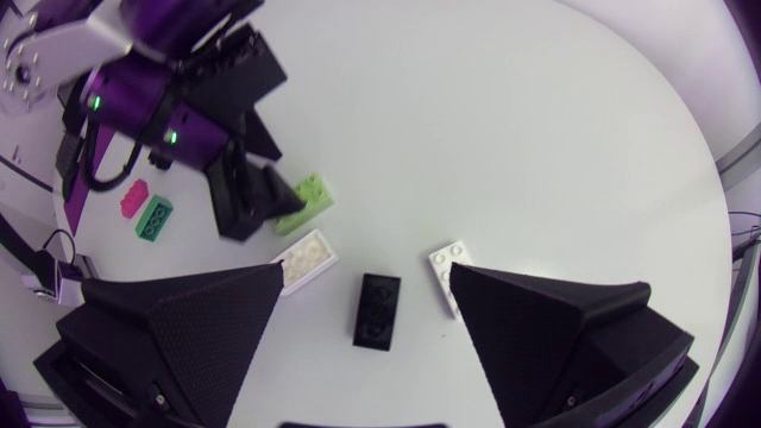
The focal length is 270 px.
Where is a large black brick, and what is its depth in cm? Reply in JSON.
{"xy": [379, 312], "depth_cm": 20.8}
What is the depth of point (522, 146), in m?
0.26
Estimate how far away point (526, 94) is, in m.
0.28
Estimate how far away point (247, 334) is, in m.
0.08
